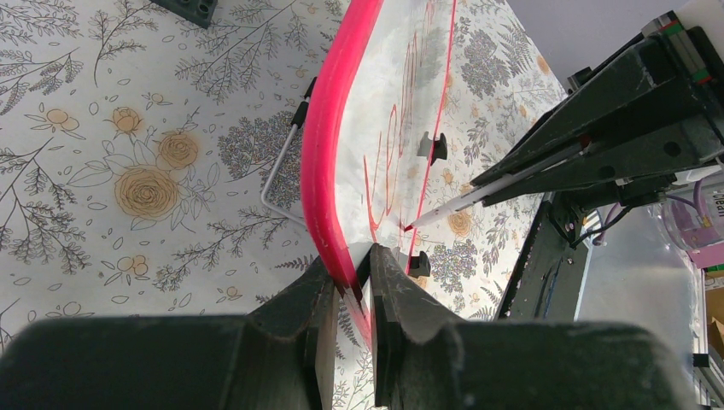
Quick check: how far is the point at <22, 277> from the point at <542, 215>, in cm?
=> It comes to 57.8 centimeters.
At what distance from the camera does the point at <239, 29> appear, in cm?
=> Estimated at 33.9 centimeters.
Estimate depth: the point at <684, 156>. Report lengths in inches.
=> The camera is 6.3 inches from the point at <684, 156>.
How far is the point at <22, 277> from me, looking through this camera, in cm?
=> The depth is 20.9 centimeters.
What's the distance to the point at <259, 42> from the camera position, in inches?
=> The depth is 13.7 inches.
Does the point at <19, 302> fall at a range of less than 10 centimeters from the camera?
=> No.
